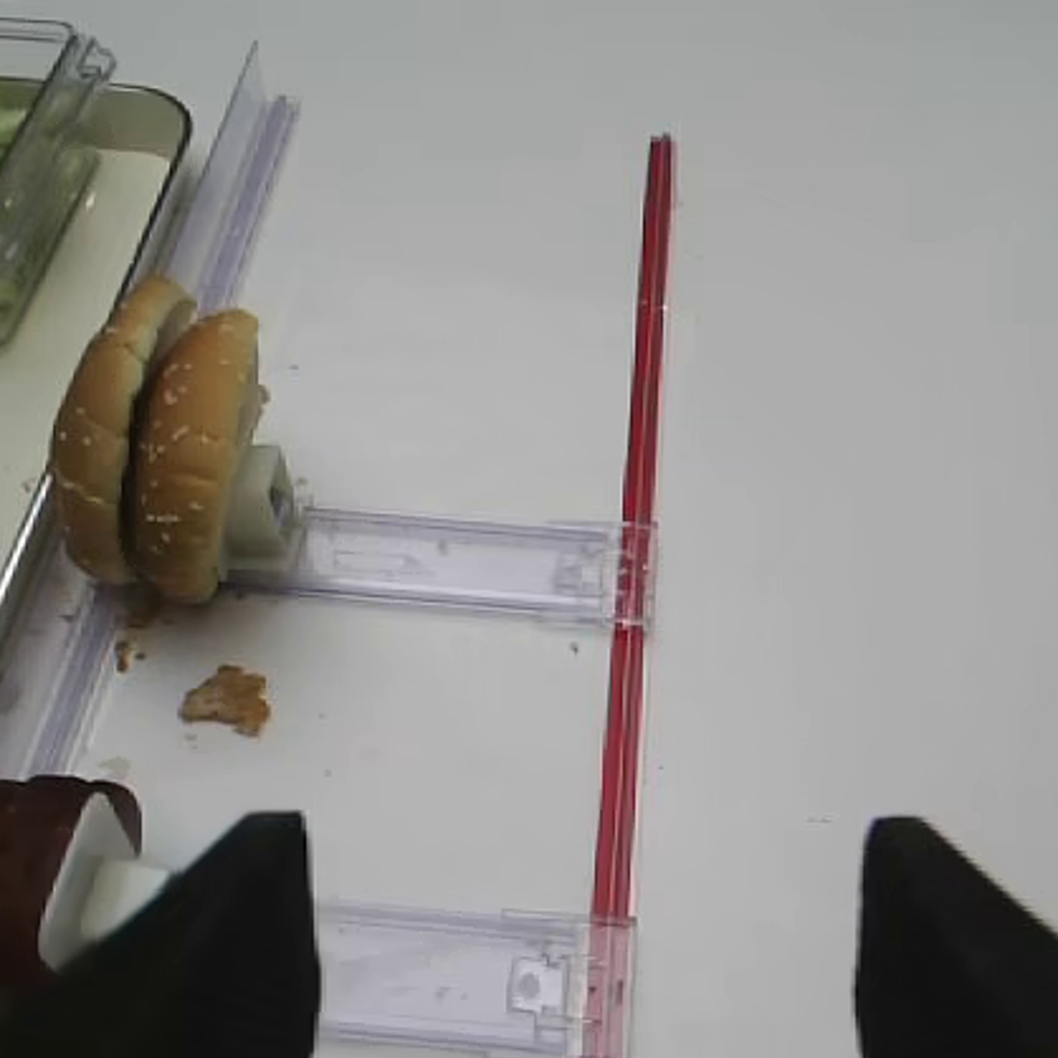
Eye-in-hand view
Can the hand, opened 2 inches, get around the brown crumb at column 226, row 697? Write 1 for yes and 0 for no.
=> 1
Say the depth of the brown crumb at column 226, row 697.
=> approximately 37.2 centimeters
